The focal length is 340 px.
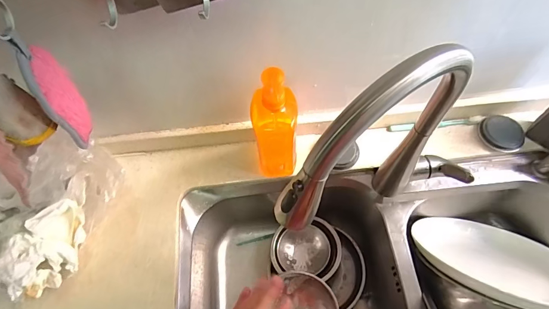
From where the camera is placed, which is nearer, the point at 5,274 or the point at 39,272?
the point at 5,274

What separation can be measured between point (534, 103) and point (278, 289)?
64.5 centimetres

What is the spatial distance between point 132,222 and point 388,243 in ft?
1.588

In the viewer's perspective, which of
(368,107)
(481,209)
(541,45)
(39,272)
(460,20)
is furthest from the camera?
(481,209)

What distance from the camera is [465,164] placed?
0.684 metres

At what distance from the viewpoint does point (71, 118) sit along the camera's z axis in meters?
0.368

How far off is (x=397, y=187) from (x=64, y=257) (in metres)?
0.588

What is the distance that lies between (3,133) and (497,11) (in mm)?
788

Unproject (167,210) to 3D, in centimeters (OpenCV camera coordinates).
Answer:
(-19.9, 10.4, 63.9)

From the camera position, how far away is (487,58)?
64.2cm

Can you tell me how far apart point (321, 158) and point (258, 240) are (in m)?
0.534

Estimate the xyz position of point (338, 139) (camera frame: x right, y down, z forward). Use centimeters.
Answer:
(5.8, -1.4, 31.4)

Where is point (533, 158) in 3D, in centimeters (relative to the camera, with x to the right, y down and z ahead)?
(51.4, 0.8, 68.0)

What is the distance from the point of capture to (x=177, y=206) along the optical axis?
0.648 m

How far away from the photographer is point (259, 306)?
44.7 centimetres

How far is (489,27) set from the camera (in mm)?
646

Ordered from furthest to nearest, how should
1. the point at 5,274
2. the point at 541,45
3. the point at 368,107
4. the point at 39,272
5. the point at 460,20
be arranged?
the point at 460,20, the point at 541,45, the point at 39,272, the point at 5,274, the point at 368,107

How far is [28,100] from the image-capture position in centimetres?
33.9

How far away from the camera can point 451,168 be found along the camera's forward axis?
0.580 metres

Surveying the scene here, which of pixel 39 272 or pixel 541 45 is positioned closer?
pixel 39 272

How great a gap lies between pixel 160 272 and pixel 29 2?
1.419 ft

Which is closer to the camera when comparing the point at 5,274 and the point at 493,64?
the point at 5,274

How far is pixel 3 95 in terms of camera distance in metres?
0.313
